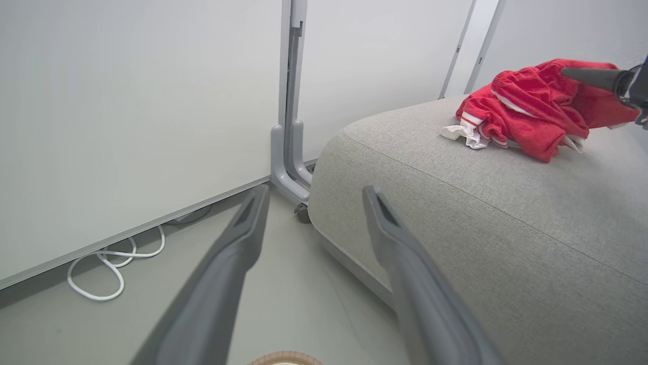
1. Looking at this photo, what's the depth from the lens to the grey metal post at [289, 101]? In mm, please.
705 millimetres
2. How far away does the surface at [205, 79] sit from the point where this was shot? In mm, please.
512 millimetres
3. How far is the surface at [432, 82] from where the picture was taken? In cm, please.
128.8 centimetres
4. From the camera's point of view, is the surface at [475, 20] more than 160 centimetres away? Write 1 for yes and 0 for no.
0
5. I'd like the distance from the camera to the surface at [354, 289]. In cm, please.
56.5 centimetres
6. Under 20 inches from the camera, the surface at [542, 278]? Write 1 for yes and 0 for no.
1
